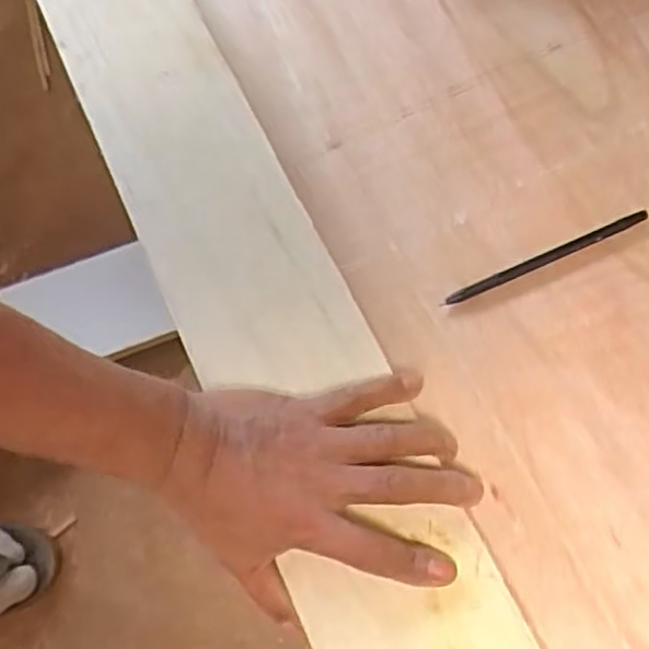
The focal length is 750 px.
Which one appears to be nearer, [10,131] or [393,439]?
[393,439]

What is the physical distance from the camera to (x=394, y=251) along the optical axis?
45.6 cm

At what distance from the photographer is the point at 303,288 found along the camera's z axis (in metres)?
0.441

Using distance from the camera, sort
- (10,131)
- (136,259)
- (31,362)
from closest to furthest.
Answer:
(31,362), (136,259), (10,131)

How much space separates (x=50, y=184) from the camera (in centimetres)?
109.8

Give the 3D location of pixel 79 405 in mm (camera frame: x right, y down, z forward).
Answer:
(-104, 35, 331)

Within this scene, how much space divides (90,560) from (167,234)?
0.513 m

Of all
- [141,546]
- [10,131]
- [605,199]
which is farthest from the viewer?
[10,131]

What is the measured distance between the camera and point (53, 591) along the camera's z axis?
2.722 ft

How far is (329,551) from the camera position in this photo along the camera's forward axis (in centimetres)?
36.4

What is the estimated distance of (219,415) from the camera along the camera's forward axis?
384 mm

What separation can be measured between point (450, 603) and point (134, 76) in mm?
383

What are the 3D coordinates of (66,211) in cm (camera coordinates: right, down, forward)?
(-36.5, -16.0, 109.8)

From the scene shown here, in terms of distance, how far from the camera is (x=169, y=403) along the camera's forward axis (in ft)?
1.227

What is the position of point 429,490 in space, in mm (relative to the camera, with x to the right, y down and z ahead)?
(53, 83, 376)

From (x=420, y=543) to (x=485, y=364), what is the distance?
4.28 inches

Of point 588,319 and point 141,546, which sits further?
point 141,546

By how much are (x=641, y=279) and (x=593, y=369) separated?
0.216 feet

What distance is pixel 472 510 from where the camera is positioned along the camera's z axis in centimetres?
38.5

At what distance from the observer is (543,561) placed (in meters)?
0.381

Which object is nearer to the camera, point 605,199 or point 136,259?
point 605,199

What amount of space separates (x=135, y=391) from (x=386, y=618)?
164 millimetres

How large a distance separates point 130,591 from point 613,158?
634 millimetres
